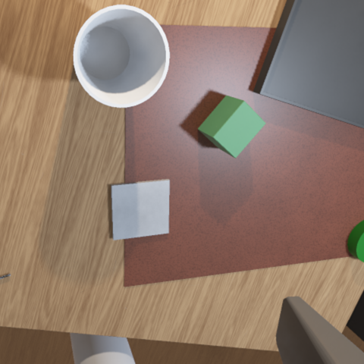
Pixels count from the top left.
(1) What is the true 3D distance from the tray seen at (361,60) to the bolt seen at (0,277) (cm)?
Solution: ~53.3 cm
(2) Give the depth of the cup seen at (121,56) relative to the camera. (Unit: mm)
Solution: ~450 mm
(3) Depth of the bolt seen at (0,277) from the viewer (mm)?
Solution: ~486 mm
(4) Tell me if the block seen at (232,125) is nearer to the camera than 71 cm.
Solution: yes
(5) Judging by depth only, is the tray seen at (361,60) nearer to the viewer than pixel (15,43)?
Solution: no
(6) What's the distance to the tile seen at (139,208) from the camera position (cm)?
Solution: ~51.8 cm
